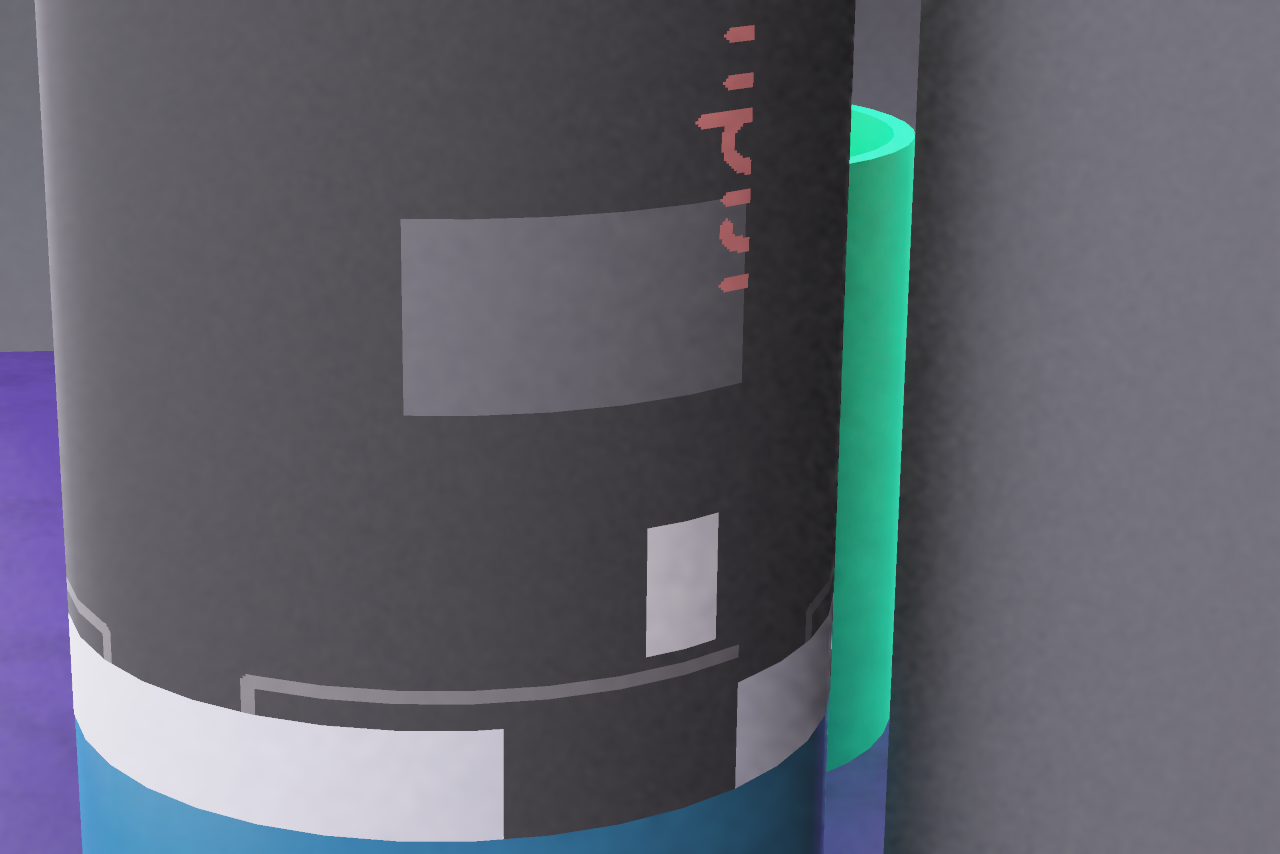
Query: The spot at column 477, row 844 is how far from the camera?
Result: Close to 26 centimeters.
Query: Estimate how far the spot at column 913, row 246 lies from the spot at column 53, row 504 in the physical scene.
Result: Straight line: 24 centimeters.
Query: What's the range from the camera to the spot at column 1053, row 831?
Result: Estimated at 23 centimeters.
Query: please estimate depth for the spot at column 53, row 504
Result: It's roughly 49 centimeters from the lens.
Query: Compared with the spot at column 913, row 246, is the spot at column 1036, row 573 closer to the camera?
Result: Yes.
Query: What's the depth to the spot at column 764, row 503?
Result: It's about 27 centimeters away.
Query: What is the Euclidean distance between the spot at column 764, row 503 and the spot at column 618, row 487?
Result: Close to 2 centimeters.
